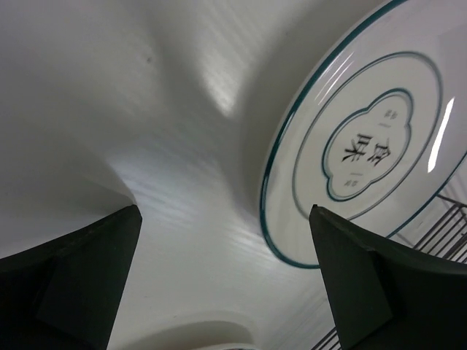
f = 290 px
Q: how far forward along the approach axis is the plate near (x=368, y=142) relative to the finger tips
a. 63 millimeters
b. 130 millimeters
A: a
Q: distance left right from fingers to the plate near (x=368, y=142)?
a. left by 100 millimeters
b. right by 100 millimeters
A: b
